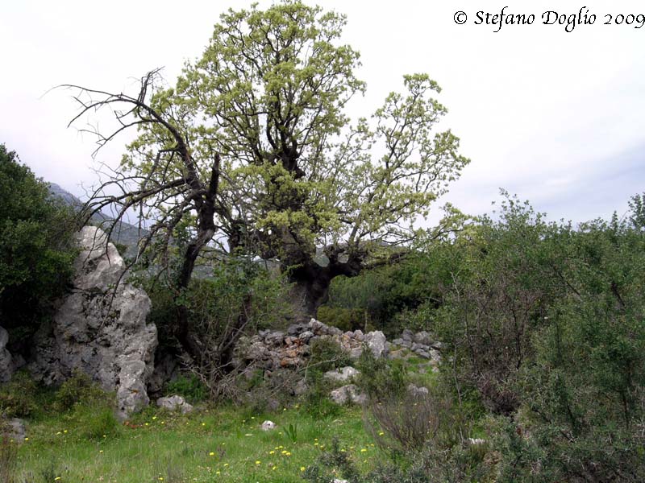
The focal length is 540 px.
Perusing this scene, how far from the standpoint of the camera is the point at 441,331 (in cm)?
795

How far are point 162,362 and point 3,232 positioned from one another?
157 inches

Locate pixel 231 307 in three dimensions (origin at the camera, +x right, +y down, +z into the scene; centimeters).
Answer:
(-180, 132, 1073)

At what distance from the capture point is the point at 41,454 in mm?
7117

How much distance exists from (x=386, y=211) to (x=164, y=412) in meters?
9.02

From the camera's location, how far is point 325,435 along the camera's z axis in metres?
7.62

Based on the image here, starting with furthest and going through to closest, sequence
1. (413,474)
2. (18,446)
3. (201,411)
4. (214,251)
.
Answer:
(214,251), (201,411), (18,446), (413,474)

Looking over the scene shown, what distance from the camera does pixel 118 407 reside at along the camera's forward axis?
30.2 ft

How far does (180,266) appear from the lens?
11164mm

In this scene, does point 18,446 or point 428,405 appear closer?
point 428,405

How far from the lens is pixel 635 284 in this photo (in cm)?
451

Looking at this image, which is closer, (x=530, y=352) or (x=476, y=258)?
(x=530, y=352)

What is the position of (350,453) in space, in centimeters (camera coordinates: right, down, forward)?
(33, 252, 643)

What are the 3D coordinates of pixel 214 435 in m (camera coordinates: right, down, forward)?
(-1.67, 2.99, 8.34)

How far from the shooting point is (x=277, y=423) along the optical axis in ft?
29.3

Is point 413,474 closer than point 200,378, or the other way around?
point 413,474

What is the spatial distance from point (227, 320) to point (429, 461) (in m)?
7.02

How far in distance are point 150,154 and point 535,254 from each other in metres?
13.6

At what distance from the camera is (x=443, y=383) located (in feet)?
25.5

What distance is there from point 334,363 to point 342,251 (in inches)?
237

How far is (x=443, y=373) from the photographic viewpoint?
791 cm

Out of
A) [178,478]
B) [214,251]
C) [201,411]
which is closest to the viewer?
[178,478]

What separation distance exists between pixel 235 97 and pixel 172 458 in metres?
13.0
